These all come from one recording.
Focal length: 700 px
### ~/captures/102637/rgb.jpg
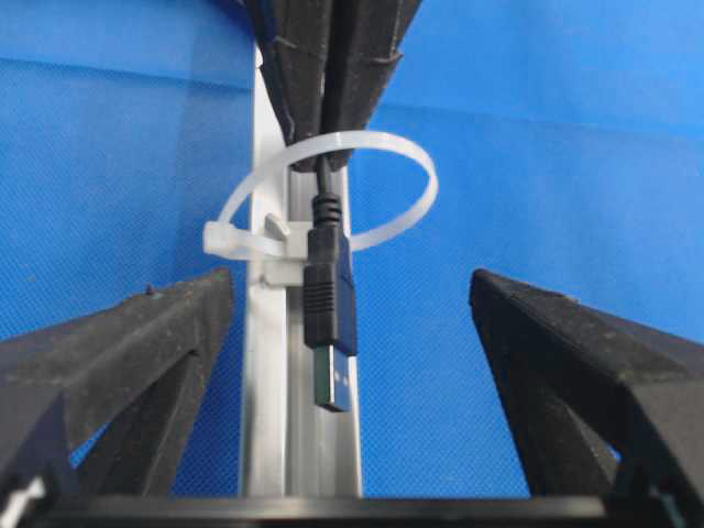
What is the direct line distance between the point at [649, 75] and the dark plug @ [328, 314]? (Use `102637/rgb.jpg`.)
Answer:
230 millimeters
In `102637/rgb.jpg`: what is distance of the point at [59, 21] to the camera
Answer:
265 millimeters
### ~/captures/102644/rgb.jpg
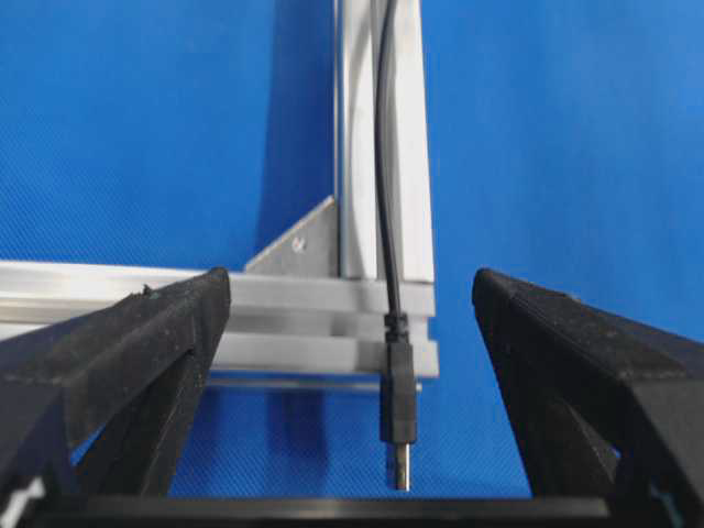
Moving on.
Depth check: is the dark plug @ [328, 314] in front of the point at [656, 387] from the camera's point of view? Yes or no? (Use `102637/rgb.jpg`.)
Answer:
no
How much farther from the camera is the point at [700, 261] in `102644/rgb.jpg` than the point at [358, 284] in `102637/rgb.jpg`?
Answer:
53 millimeters
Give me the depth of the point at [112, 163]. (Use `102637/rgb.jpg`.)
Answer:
236 millimeters
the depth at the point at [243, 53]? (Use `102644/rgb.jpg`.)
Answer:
278 millimeters
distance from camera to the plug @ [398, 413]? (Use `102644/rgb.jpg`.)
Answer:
195 millimeters
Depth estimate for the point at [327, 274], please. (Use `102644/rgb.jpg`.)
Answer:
223 millimeters
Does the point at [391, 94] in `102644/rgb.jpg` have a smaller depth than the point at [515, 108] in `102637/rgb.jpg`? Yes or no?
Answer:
yes
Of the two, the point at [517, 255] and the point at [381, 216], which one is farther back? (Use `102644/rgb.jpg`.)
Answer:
the point at [517, 255]
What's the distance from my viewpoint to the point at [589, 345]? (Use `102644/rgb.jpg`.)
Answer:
99 millimeters
